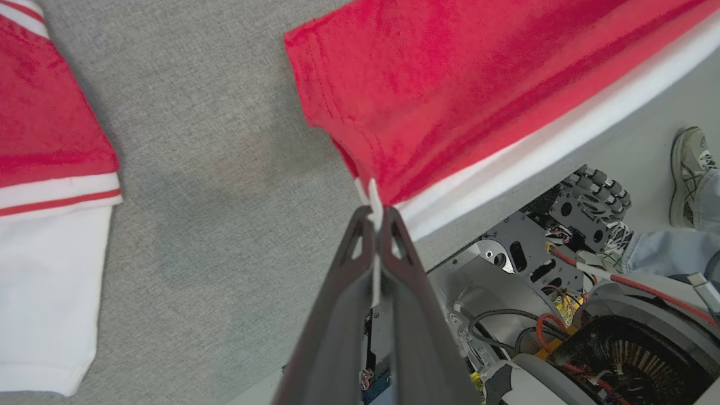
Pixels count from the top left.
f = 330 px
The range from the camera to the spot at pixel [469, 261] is 48.8 cm.
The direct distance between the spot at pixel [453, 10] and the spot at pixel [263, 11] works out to 11.5 cm.
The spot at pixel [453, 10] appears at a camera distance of 20.4 cm.
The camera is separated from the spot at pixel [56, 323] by 18.8 cm.
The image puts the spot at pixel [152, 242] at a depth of 19.6 cm.
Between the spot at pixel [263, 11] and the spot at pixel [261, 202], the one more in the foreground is the spot at pixel [263, 11].
